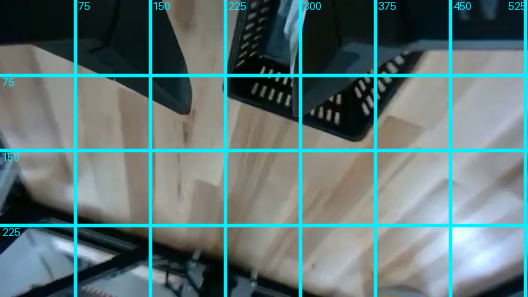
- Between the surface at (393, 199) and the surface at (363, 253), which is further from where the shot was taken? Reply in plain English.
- The more distant is the surface at (363, 253).
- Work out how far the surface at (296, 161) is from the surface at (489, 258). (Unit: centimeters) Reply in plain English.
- The distance is about 28.7 centimetres.
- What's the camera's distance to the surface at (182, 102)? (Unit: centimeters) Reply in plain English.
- Its depth is about 9.4 centimetres.
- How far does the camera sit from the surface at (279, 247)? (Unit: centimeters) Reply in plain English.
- 41.4 centimetres from the camera.
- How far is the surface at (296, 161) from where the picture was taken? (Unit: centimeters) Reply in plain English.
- The camera is 29.6 centimetres from the surface at (296, 161).
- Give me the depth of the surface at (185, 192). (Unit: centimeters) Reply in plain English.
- That's 36.9 centimetres.
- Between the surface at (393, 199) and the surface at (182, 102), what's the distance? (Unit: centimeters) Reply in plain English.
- ~28.8 centimetres
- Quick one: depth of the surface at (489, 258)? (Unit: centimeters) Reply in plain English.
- I'd say 33.9 centimetres.
